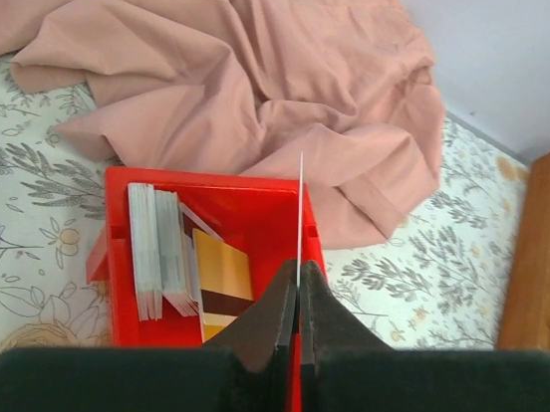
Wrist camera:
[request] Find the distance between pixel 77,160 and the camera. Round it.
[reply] 11 inches.
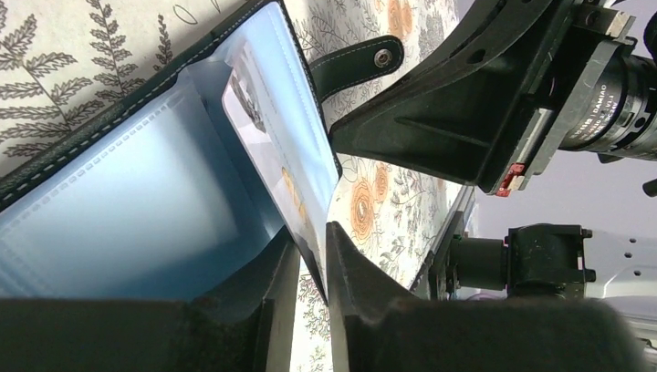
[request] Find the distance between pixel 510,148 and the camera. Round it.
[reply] 7 inches.
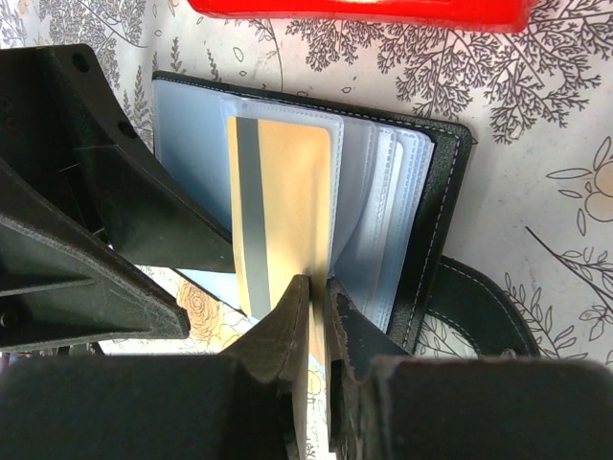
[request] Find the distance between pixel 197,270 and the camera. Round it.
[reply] 8 inches.
